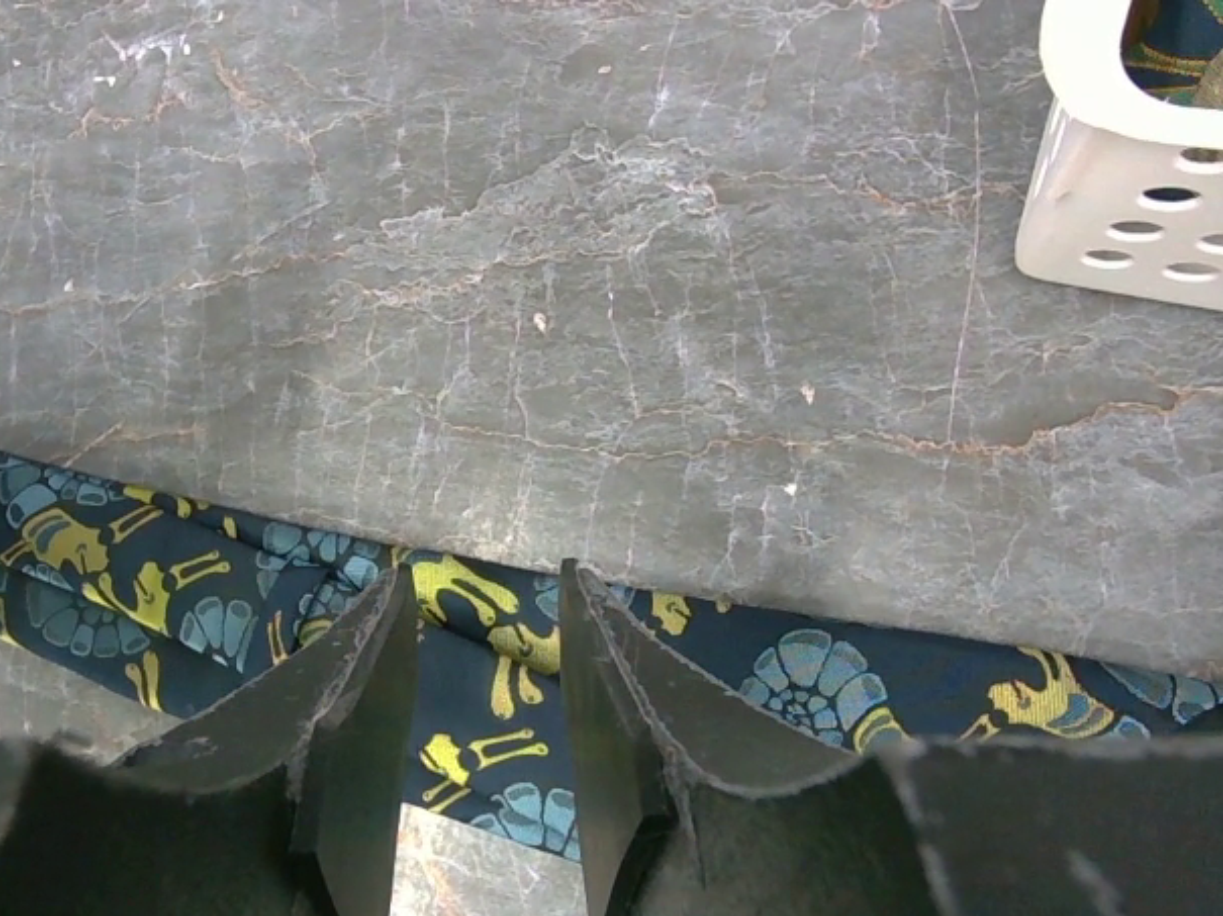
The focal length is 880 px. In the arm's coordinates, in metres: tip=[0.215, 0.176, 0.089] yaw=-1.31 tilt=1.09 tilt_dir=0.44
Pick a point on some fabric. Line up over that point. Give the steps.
Fabric: at (156, 587)
Going straight down, the gripper lands at: (588, 603)
Error right in the picture ≈ -0.125 m
Error up in the picture ≈ 0.005 m
Picture right, in the arm's axes = (cos(yaw), sin(yaw)) = (cos(-1.31), sin(-1.31)) = (0.258, -0.966)
Picture up, in the arm's axes = (-sin(yaw), cos(yaw)) = (0.966, 0.258)
Move = error right × picture right + error up × picture up = -0.125 × (0.258, -0.966) + 0.005 × (0.966, 0.258) = (-0.027, 0.122) m
Goal = tip + move = (0.215, 0.176) + (-0.027, 0.122) = (0.188, 0.298) m
Length of the move = √((-0.027)² + 0.122²) = 0.125 m
Already lined up (within 0.02 m)? 0.125 ≥ 0.02, so no
